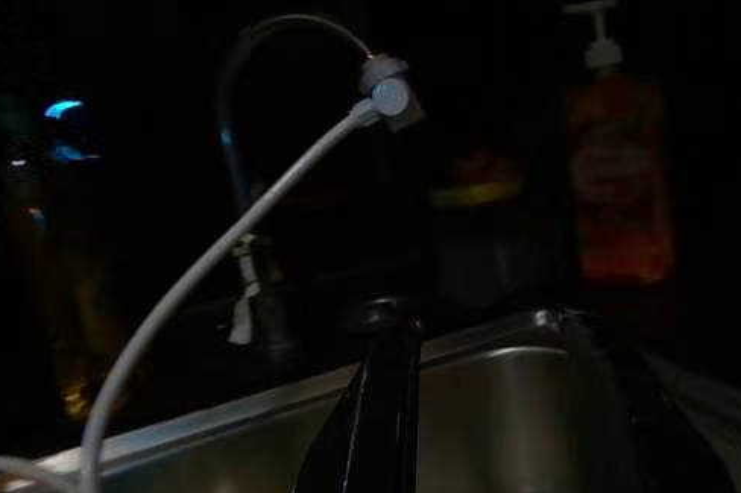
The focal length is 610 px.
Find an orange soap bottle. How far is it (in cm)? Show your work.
Location: (612, 111)
Endpoints: (602, 0), (628, 282)
Size in the image = √((628 - 602)² + (282 - 0)²) = 283 px
Actual size ≈ 27.9 cm
Distance = focal length × actual size / size in the image = 610 × 27.9 / 283 = 60.1 cm
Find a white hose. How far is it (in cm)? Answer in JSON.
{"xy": [14, 463], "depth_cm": 47.5}
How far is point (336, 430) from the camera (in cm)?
7.5
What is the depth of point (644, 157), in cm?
58.7
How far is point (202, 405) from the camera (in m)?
0.542
